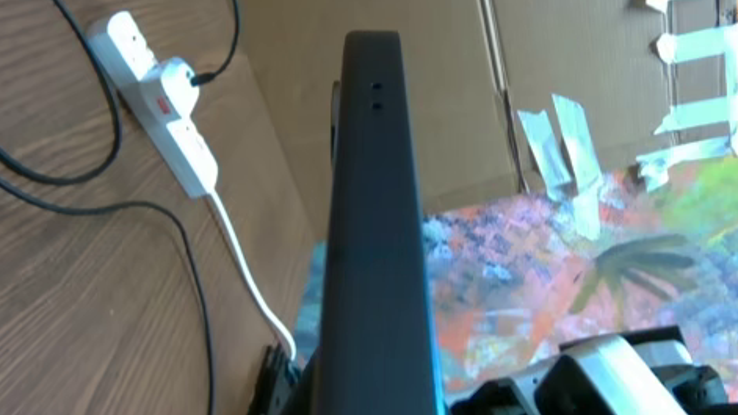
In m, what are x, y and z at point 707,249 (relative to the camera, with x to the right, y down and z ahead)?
(0.733, 0.092, 1.090)

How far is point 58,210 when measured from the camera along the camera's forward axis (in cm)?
36.3

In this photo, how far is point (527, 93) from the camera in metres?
0.95

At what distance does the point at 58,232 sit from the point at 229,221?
30.1cm

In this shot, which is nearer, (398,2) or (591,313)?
(398,2)

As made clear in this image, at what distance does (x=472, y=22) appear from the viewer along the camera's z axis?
89.4cm

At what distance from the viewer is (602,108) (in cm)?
95.8

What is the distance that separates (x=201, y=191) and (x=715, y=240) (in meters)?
1.06

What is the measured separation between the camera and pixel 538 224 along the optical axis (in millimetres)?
1071

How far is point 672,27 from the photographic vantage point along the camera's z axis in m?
0.89

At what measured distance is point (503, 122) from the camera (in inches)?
38.34

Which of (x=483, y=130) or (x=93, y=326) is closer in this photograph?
(x=93, y=326)

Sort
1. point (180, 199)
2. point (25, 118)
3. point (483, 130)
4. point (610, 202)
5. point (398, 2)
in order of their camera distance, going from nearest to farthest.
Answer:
point (25, 118)
point (180, 199)
point (398, 2)
point (483, 130)
point (610, 202)

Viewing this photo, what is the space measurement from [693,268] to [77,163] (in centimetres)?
119.4

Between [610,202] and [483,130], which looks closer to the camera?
[483,130]

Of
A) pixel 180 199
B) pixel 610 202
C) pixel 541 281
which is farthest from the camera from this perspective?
pixel 541 281

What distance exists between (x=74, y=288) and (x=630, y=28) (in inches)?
37.01

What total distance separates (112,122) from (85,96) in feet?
0.12

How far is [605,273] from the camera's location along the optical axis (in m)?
1.12

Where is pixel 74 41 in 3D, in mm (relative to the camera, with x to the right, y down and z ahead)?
(-257, -145, 438)

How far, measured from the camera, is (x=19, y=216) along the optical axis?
0.34 meters

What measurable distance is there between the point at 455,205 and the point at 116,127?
720 mm

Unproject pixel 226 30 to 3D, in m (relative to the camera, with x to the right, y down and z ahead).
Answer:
(-0.239, -0.297, 0.845)
